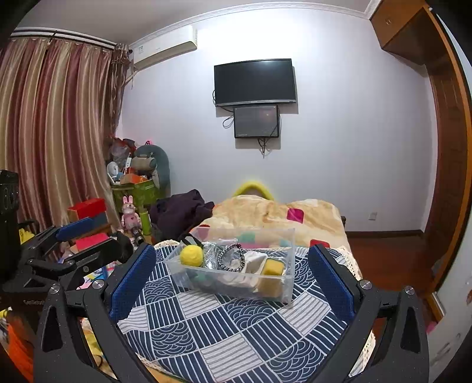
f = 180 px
**Question:** Does the yellow ball @ 192,253 measure less than 2cm from side to side?
[A] Yes [B] No
**Answer:** [B] No

**Question:** How far does the yellow ball @ 192,253 lie from the point of view of this shot?
[A] 18.9cm [B] 33.9cm
**Answer:** [B] 33.9cm

**Question:** Measure how far the navy-and-white patterned cloth @ 202,337 and the yellow ball @ 192,253 are from each other.
[A] 16.4cm [B] 5.2cm [C] 11.2cm [D] 7.6cm
**Answer:** [A] 16.4cm

